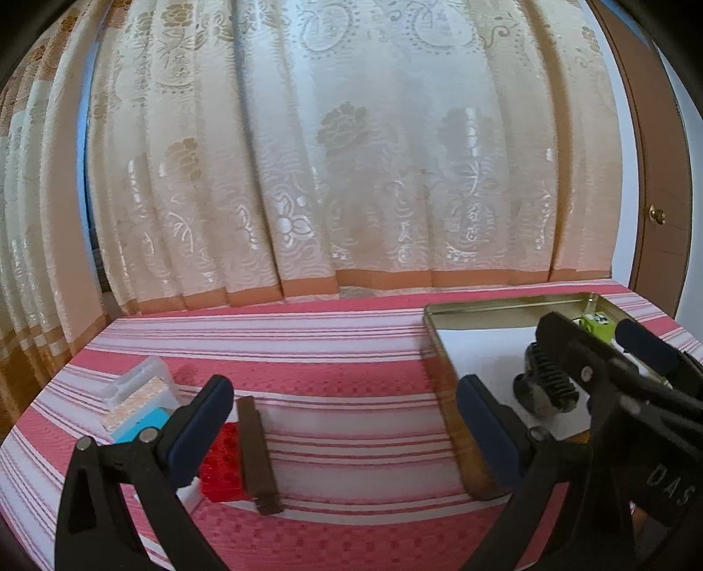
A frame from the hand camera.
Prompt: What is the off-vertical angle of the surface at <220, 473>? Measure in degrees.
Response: 87 degrees

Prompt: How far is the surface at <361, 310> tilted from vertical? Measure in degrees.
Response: 90 degrees

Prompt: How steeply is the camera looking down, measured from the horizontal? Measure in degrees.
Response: 21 degrees

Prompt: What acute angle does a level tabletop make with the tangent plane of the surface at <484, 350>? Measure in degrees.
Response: 6 degrees

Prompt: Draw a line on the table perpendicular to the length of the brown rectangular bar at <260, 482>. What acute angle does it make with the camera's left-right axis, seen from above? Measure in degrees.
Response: 22 degrees

